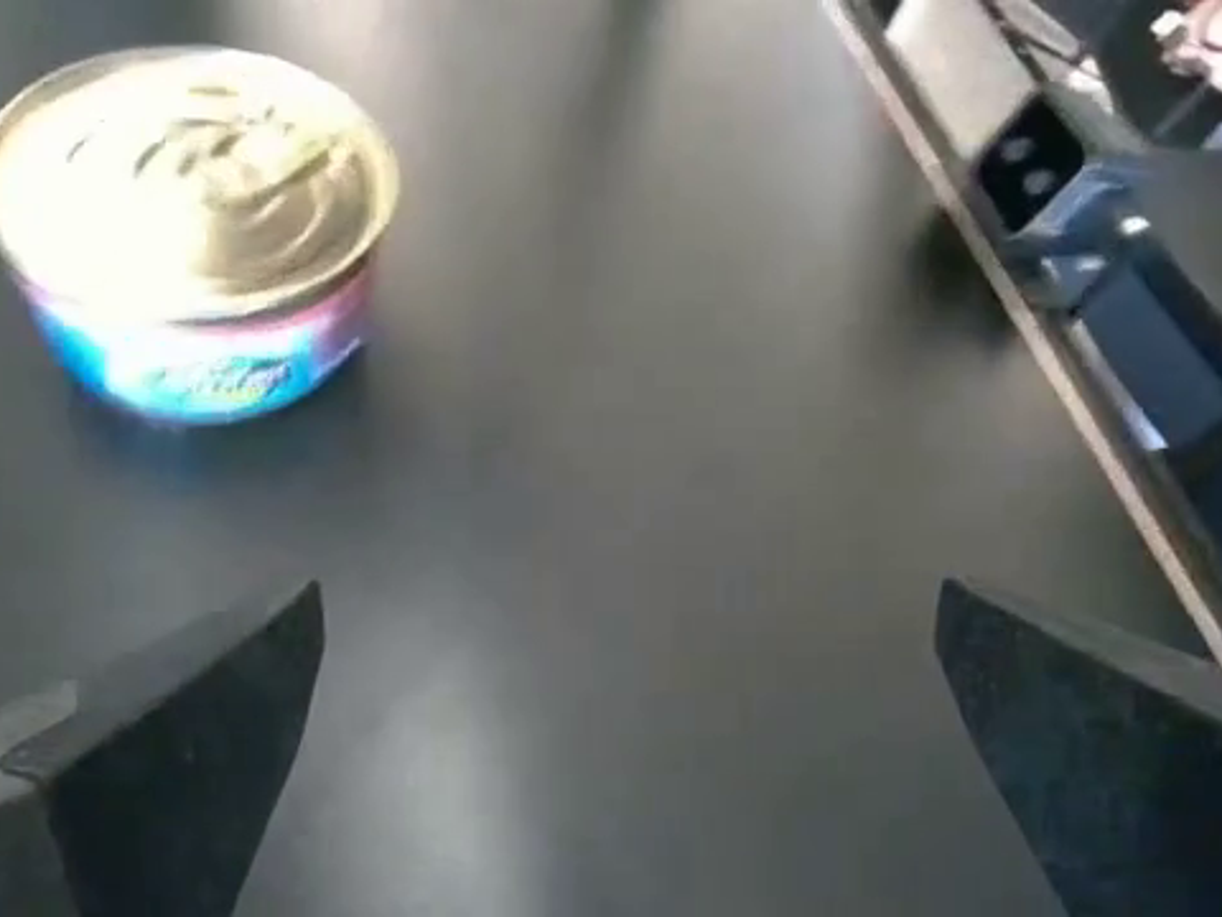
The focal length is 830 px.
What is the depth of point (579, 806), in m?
0.174
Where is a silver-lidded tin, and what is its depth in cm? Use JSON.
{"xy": [187, 174], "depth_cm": 18.4}
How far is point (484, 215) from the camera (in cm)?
26.4
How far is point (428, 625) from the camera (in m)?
0.187
